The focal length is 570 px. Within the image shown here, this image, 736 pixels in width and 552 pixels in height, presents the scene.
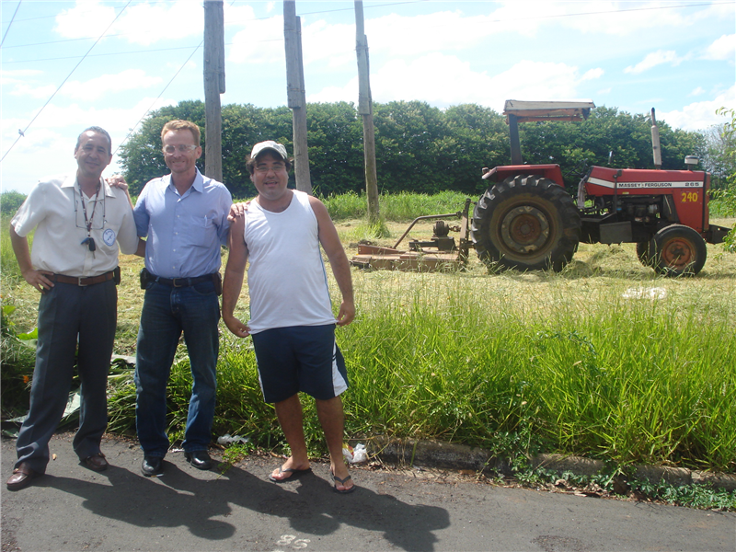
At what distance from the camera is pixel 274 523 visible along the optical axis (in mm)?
2855

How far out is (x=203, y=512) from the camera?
9.71 ft

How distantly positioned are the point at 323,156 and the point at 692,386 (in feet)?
108

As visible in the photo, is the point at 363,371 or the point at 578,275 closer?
the point at 363,371

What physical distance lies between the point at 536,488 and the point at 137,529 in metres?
2.10

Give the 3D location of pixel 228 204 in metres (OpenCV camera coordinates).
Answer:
(-0.86, -0.44, 3.53)

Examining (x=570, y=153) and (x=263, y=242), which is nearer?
(x=263, y=242)

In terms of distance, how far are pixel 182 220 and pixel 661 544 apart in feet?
9.78

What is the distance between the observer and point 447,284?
15.9 feet

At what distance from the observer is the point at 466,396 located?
3547 mm

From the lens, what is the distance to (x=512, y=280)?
24.9ft

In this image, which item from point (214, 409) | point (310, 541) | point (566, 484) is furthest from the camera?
point (214, 409)

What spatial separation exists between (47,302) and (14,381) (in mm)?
1550

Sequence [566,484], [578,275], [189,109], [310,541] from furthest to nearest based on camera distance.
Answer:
[189,109]
[578,275]
[566,484]
[310,541]

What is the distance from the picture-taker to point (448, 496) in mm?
3105

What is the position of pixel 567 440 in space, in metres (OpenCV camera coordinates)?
(1.15, 0.95, 3.32)

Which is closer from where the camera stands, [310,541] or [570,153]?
[310,541]

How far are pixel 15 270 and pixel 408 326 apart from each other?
6.67m

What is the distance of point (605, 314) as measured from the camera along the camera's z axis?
4.09 m

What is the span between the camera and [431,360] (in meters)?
3.81

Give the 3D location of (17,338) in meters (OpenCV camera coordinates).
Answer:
(-2.82, 0.50, 4.61)

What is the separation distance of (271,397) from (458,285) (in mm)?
2054

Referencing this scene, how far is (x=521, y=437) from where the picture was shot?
337cm
